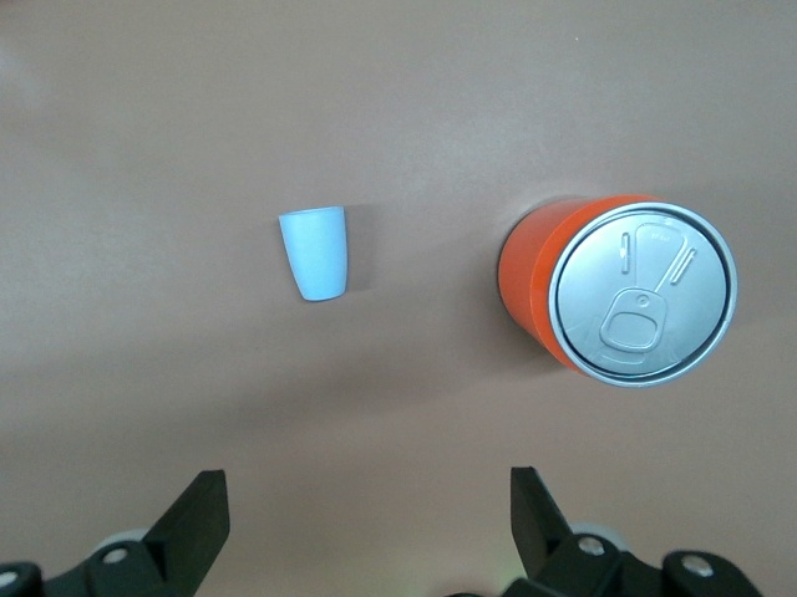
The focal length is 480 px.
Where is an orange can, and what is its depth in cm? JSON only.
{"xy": [620, 282], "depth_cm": 42.6}
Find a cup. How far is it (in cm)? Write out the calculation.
Position in the image: (314, 233)
Opposite edges: (311, 210), (321, 300)
Span in the image = √((321 - 311)² + (300 - 210)²) = 91 px
Real span ≈ 11.0 cm
Depth = focal length · real span / span in the image = 480 · 11.0 / 91 = 58.0 cm
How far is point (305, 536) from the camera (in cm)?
70.1
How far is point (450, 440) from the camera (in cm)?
66.8
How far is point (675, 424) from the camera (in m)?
0.655
